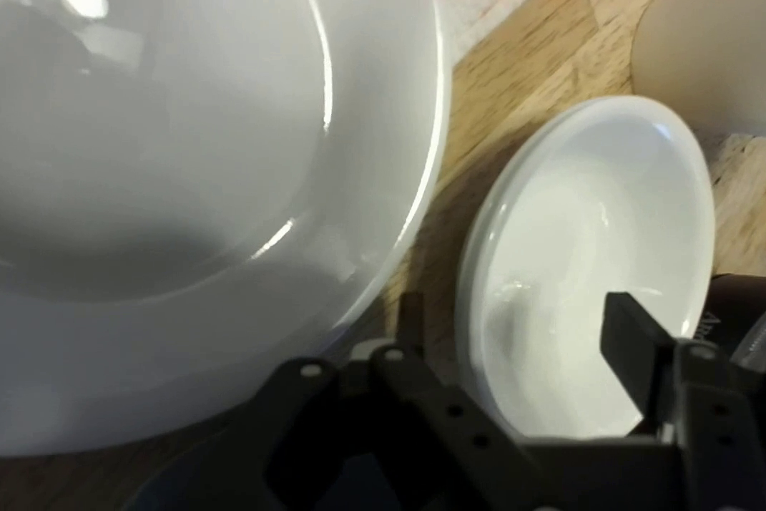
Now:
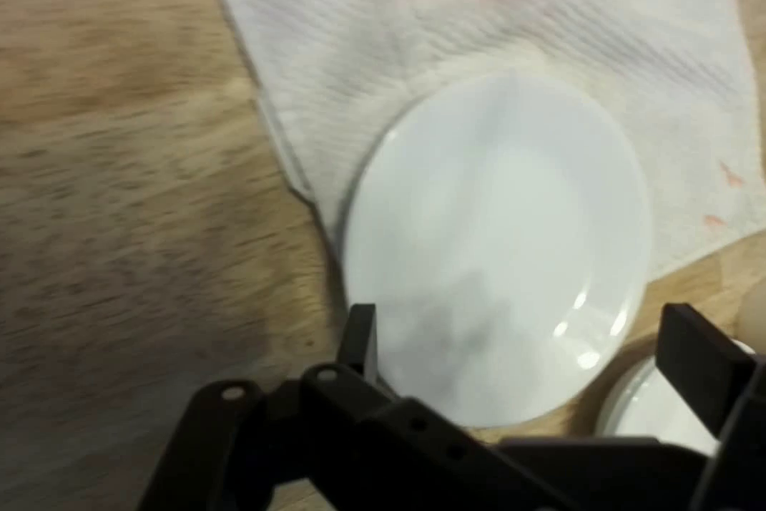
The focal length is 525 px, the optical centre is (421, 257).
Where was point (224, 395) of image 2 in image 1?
on the gripper
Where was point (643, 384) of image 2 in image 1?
[510, 218]
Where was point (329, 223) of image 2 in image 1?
out of view
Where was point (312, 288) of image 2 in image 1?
out of view
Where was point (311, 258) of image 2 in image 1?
out of view
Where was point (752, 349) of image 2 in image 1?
[659, 104]
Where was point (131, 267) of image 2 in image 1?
out of view
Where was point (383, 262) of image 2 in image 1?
out of view
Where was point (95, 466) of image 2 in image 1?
out of view
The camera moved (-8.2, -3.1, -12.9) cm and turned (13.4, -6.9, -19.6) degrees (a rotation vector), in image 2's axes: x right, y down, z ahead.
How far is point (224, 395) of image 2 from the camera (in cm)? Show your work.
In image 1: it moves with the camera, so can't triangulate
Estimated depth ≈ 10.6 cm
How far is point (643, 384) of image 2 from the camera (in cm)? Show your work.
In image 1: (510, 218)
Lens distortion: small
Without the rotation = (510, 218) rotated by (-13.4, 6.9, 19.6) degrees = (565, 385)
Shift in x = 565 - 643 = -78 px
Pixels from centre = 565 - 421 = 144 px
Depth = (focal length · move right - pixels from centre · move ahead) / shift = (525 · (-8.2) - 144 · (-12.9)) / (-78) = (-4305 - (-1857.6)) / (-78) = -2447.4 / (-78) = 31.4 cm
